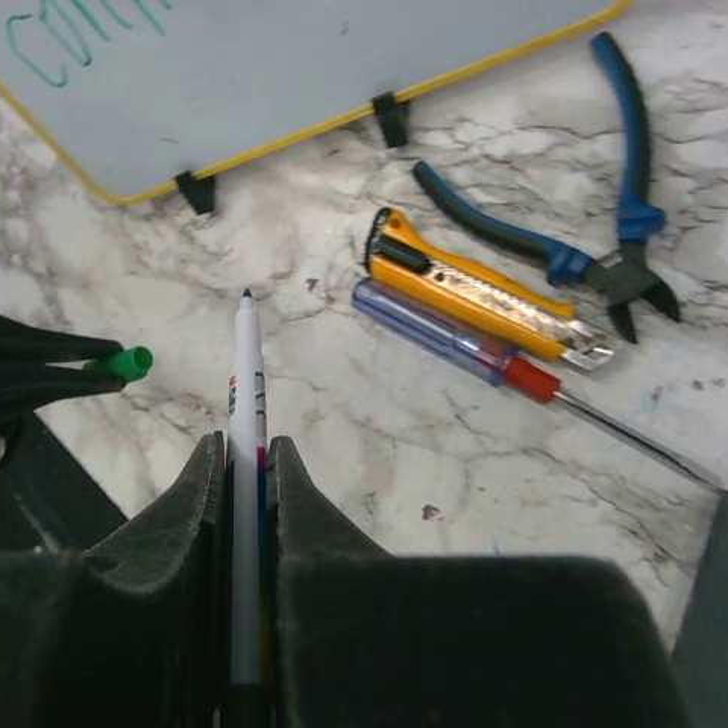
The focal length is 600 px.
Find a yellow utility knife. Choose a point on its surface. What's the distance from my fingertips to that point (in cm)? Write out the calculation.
Where the fingertips would meet: at (257, 446), depth ≈ 14.9 cm
Yellow utility knife: at (463, 288), depth ≈ 30.7 cm
Forward = object depth - fingertip depth = 30.7 - 14.9 = 15.8 cm
Right of the fingertips ≈ 10.0 cm
Down from the fingertips ≈ -6.1 cm
Straight-line distance = √(forward² + right² + down²) = √(15.8² + 10.0² + (-6.1)²) = 19.7 cm
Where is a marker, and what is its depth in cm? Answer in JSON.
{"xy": [247, 696], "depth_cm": 8.8}
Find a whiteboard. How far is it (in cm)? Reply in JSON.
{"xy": [146, 91], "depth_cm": 35.3}
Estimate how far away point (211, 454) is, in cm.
12.8
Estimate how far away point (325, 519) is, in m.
0.092
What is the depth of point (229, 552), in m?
0.110
